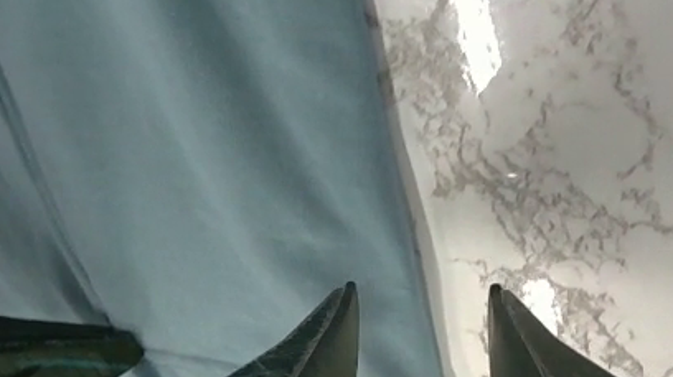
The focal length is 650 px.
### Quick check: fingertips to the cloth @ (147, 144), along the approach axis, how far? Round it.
0.06 m

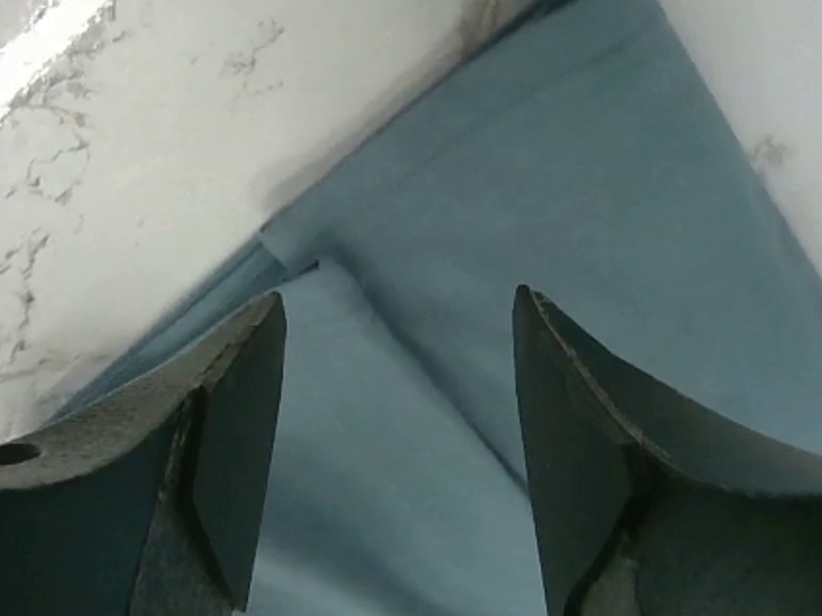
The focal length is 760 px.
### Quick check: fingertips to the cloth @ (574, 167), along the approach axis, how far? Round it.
0.08 m

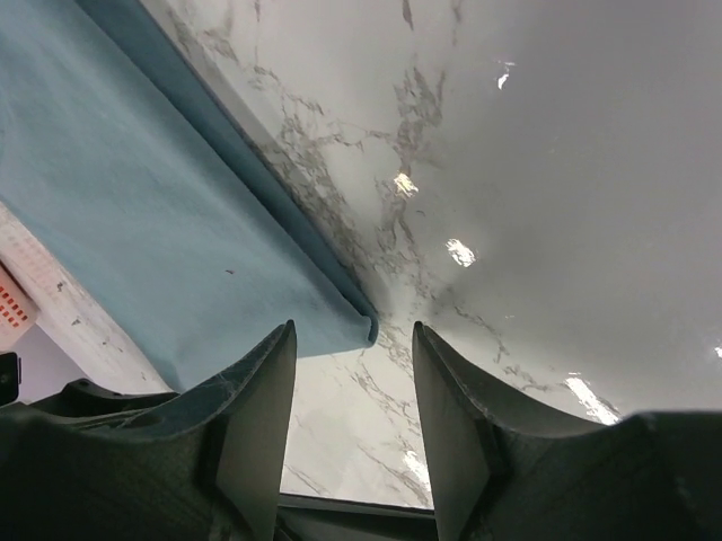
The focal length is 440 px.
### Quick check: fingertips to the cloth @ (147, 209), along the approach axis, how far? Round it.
0.07 m

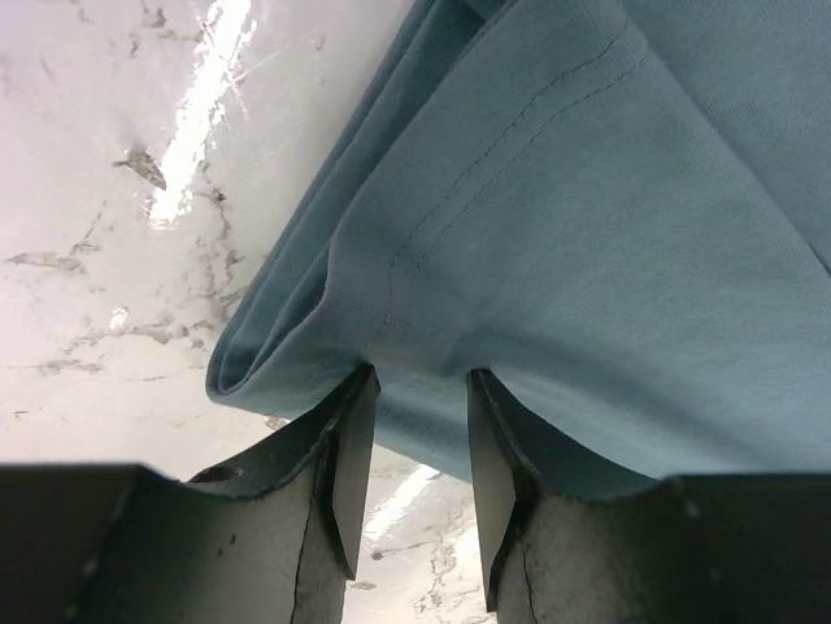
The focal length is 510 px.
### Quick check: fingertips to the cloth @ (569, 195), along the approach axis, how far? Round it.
0.03 m

